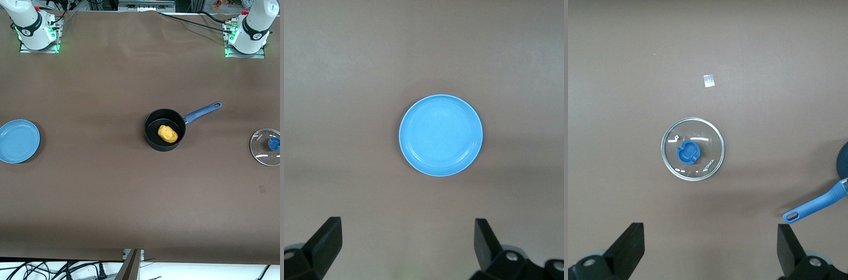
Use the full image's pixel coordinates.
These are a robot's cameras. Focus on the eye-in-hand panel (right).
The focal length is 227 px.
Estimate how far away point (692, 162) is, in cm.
56.8
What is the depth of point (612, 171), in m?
0.639
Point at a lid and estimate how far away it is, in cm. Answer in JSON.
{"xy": [711, 143], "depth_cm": 60.9}
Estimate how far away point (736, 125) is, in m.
0.599
